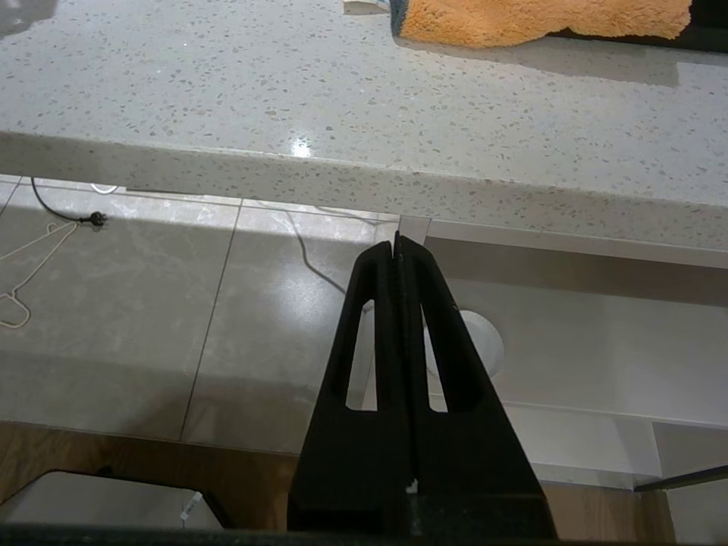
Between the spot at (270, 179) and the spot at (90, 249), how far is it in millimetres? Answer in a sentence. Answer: The spot at (270, 179) lies at a distance from the spot at (90, 249) of about 1147 millimetres.
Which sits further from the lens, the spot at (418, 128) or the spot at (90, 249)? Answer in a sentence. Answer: Of the pair the spot at (90, 249) and the spot at (418, 128), the one farther out is the spot at (90, 249).
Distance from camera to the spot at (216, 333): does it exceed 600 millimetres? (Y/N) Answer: Y
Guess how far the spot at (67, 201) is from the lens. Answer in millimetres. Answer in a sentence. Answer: The estimated depth of the spot at (67, 201) from the camera is 1276 millimetres.
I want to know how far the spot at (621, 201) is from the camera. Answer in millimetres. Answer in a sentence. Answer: Measured from the camera, the spot at (621, 201) is 260 millimetres away.
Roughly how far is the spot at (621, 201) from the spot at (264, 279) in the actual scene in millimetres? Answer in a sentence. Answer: The segment joining the spot at (621, 201) and the spot at (264, 279) has a length of 1028 millimetres.
